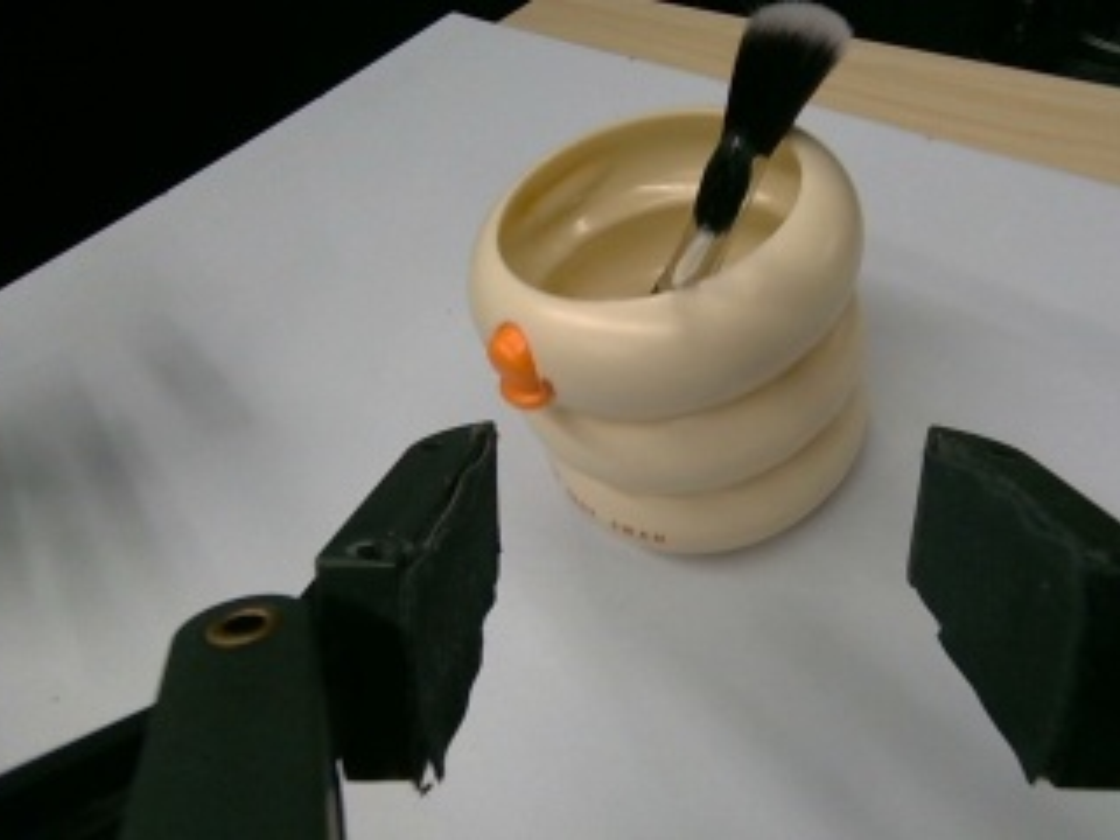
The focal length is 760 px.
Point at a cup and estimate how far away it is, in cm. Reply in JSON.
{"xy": [687, 390], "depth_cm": 17.3}
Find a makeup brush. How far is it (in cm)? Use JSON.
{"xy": [796, 36], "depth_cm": 17.3}
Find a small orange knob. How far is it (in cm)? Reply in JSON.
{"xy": [523, 386], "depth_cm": 18.1}
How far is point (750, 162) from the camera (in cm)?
19.0
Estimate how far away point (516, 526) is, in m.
0.26
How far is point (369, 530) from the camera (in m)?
0.07
